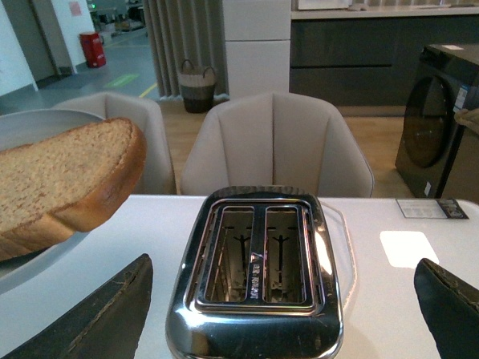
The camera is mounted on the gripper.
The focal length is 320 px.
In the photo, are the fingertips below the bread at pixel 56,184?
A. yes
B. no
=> A.
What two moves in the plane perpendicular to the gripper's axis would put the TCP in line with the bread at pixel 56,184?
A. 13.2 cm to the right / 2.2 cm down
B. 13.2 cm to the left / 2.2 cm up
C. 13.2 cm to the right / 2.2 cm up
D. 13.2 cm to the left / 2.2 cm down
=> D.
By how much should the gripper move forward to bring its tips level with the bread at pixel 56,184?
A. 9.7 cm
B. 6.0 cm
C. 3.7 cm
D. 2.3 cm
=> A.
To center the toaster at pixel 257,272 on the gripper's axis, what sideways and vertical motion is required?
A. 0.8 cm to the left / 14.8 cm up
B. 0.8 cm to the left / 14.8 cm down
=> B.
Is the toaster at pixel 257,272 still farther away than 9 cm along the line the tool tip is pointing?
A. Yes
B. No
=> A.
